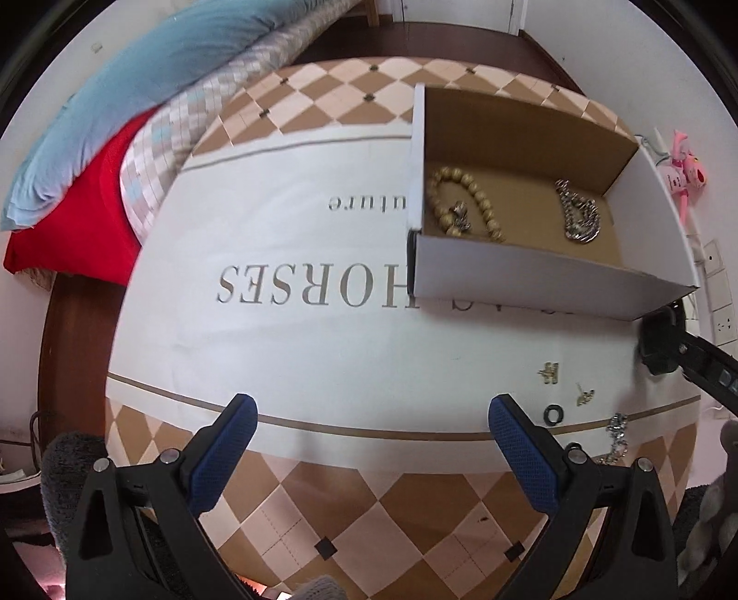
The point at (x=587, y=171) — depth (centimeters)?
15.7 centimeters.
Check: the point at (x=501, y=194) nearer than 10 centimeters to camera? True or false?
False.
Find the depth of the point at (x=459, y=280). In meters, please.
0.137 meters.
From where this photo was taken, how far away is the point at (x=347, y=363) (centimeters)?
16.4 centimeters.
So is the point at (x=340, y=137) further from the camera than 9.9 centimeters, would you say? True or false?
True.
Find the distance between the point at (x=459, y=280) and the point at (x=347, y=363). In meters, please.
0.079 meters.
